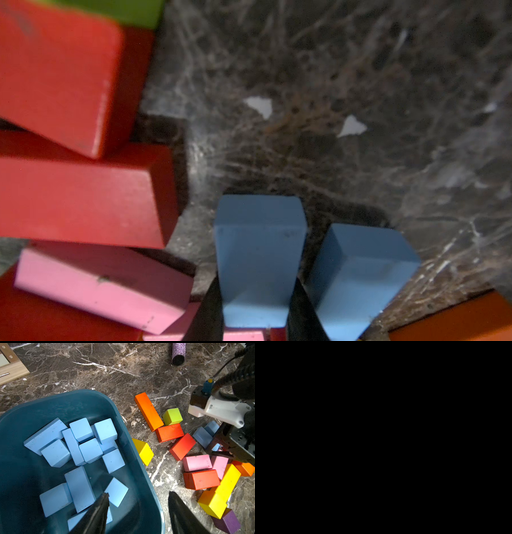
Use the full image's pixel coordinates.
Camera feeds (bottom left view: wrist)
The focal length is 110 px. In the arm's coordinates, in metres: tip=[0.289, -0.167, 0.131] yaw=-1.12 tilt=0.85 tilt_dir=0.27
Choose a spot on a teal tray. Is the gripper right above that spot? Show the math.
Teal tray: pixel (19, 425)
Where the gripper would land: (126, 488)
Offset right in the picture ≈ -0.161 m
Offset up in the picture ≈ 0.082 m
Picture right, in the arm's axes = (cos(yaw), sin(yaw)) = (cos(-1.12), sin(-1.12)) = (0.436, -0.900)
Picture up, in the arm's axes = (-sin(yaw), cos(yaw)) = (0.900, 0.436)
Move = offset right × picture right + offset up × picture up = -0.161 × (0.436, -0.900) + 0.082 × (0.900, 0.436) = (0.004, 0.181) m
Target = tip + move = (0.289, -0.167) + (0.004, 0.181) = (0.293, 0.014) m
Length of the move = √(0.004² + 0.181²) = 0.181 m
Lined up (within 0.02 m)? 0.181 ≥ 0.02, so no
